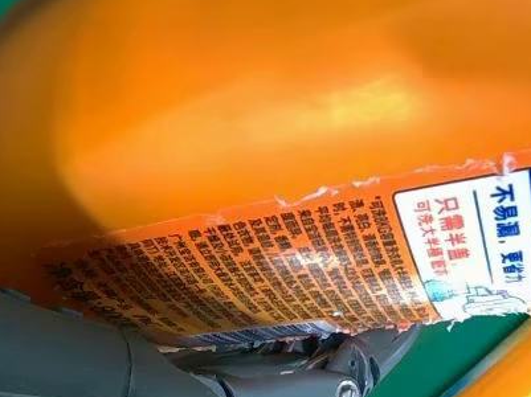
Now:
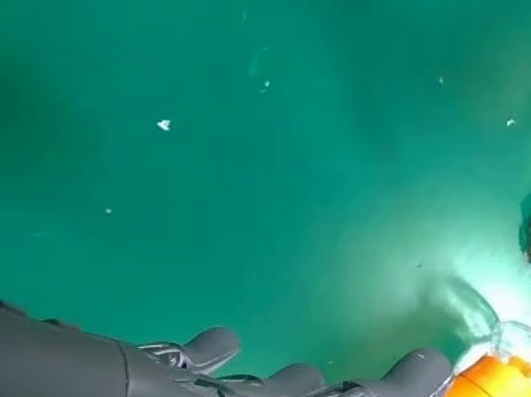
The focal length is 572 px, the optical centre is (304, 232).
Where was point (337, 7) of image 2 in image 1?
out of view
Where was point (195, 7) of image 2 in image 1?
out of view
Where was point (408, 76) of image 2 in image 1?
out of view
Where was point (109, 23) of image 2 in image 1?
out of view
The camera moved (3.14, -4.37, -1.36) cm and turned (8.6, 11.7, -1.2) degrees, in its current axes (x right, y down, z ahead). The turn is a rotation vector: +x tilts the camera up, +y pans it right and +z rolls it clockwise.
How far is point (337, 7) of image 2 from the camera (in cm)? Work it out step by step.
Match in image 1: out of view, so can't triangulate
Depth by eye ~ 25.1 cm
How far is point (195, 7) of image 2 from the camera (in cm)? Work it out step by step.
Match in image 1: out of view, so can't triangulate
Depth by eye ~ 21.8 cm
